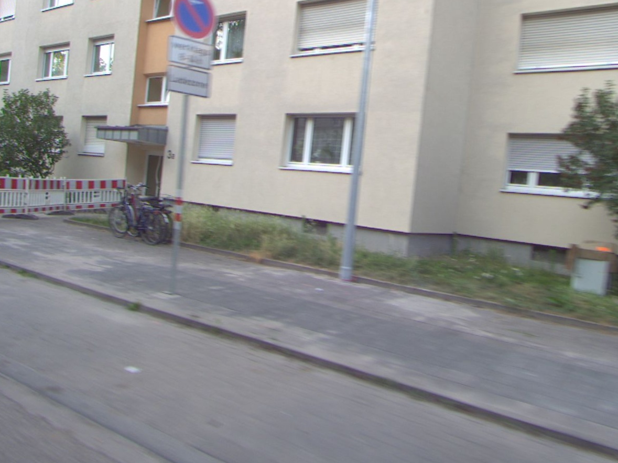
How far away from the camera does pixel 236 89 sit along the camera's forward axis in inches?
567

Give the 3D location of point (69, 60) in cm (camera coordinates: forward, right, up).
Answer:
(1996, -911, 627)

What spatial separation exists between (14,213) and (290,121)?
7396mm

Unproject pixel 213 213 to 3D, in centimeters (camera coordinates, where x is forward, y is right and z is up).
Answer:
(1274, -232, 43)

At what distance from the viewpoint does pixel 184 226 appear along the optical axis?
38.3 feet

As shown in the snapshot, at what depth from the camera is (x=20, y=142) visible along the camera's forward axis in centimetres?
1710

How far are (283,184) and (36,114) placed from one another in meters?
9.64

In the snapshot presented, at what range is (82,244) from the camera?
1040 centimetres

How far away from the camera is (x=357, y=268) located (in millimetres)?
9536

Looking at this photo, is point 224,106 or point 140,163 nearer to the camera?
point 224,106

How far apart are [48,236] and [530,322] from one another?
9369 mm

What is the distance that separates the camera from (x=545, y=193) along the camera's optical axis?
1192 cm

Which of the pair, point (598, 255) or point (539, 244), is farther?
point (539, 244)

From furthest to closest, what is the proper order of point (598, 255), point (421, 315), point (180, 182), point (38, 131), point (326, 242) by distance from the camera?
point (38, 131), point (180, 182), point (326, 242), point (598, 255), point (421, 315)

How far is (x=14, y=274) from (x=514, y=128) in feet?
34.9

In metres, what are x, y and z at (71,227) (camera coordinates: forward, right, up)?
(13.11, -5.89, 0.10)

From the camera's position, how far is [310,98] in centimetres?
1279

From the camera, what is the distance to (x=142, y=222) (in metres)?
11.3

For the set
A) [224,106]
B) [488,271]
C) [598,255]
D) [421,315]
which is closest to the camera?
[421,315]

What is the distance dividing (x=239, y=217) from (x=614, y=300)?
337 inches

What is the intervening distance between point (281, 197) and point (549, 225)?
6493 mm

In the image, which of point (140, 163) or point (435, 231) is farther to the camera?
point (140, 163)

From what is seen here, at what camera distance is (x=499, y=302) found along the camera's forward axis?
767 cm
